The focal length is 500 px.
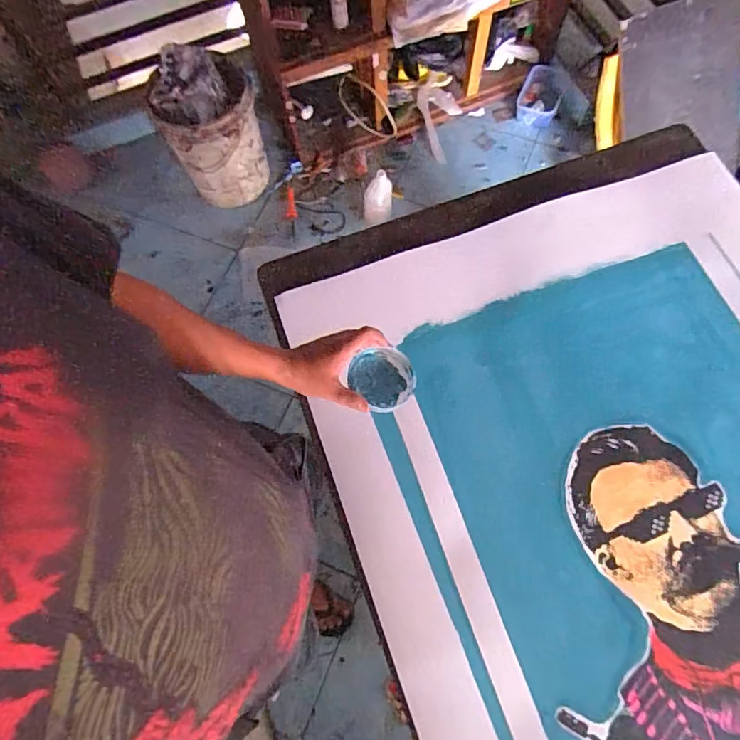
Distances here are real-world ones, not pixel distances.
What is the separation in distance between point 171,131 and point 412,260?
3.536ft

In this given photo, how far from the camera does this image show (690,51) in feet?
4.436

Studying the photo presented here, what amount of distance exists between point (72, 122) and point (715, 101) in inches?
84.05

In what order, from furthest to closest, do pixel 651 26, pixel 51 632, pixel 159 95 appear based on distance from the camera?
1. pixel 159 95
2. pixel 651 26
3. pixel 51 632

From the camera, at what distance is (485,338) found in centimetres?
74.2

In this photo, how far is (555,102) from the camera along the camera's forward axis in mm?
1703

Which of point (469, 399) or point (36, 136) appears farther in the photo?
point (36, 136)

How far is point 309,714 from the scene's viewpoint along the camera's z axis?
47.81 inches

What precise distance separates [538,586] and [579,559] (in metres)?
0.065

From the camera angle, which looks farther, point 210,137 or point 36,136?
point 36,136

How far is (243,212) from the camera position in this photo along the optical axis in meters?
1.705

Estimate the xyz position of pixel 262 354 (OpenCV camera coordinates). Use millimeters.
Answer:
(-126, -18, 581)

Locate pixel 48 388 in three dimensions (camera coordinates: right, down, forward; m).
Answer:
(-0.142, 0.008, 0.219)

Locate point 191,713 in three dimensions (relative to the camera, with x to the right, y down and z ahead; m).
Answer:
(-0.100, 0.192, 0.273)

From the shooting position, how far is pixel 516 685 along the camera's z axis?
1.982 ft

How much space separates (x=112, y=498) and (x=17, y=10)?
219.3 centimetres

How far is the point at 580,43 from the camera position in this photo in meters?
1.895

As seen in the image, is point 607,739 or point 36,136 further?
point 36,136

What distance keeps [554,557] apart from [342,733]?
89.0 centimetres

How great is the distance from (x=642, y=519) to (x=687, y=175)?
557mm

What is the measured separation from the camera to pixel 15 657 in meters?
0.178

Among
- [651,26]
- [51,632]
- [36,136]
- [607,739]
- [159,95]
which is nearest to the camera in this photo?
[51,632]

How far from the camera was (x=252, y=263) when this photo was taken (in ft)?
5.444
